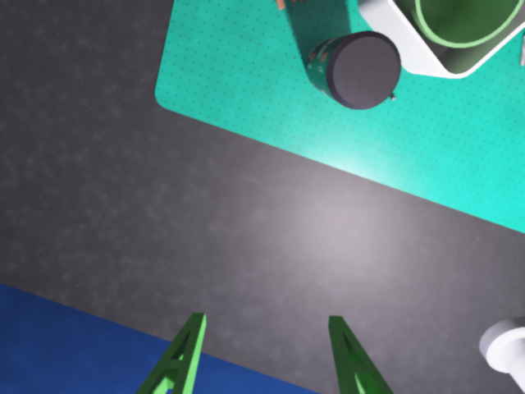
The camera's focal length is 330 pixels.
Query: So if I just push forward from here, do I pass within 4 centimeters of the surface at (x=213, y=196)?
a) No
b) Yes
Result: a)
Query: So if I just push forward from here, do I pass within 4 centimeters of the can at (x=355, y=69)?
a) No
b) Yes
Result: a)
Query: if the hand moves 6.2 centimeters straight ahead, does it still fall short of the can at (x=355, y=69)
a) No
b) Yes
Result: b)
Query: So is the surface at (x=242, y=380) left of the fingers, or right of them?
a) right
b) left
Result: b)
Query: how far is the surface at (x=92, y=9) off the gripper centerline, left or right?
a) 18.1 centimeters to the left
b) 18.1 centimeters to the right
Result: a)
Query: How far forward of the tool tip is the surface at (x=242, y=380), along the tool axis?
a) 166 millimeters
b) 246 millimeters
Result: b)
